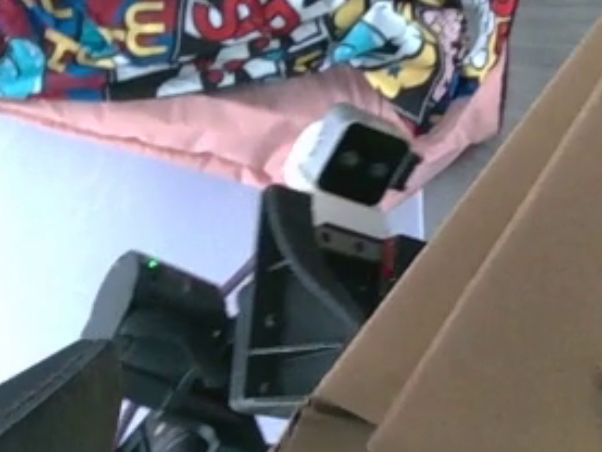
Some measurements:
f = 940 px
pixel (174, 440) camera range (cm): 51.9
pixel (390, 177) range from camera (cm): 47.6
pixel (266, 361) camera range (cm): 39.7
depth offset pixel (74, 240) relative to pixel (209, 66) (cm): 12.0
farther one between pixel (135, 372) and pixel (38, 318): pixel (38, 318)
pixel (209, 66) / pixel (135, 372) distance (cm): 31.1
